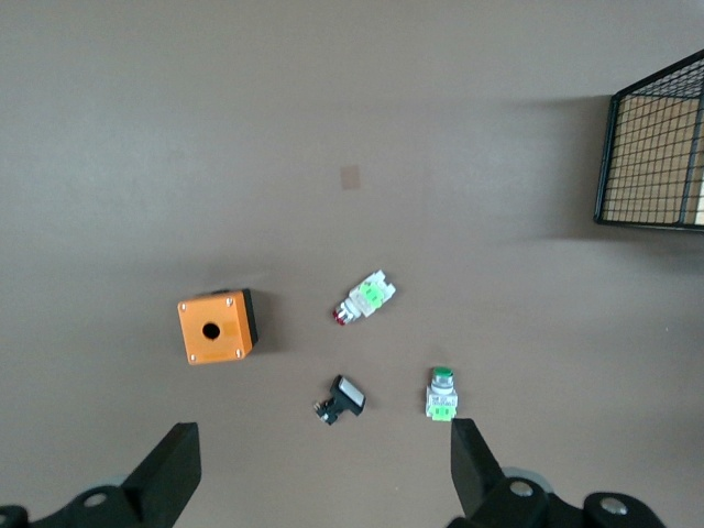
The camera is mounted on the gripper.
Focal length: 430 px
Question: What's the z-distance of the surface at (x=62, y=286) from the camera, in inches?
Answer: Somewhere near 22.6 in.

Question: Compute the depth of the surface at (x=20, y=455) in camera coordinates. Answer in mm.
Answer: That's 615 mm.

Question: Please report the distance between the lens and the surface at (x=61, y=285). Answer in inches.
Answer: About 22.6 in from the camera.

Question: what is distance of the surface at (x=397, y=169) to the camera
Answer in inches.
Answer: Approximately 21.1 in.

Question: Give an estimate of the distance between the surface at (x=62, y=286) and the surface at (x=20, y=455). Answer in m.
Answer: Around 0.266 m.

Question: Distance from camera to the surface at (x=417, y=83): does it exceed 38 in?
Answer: No

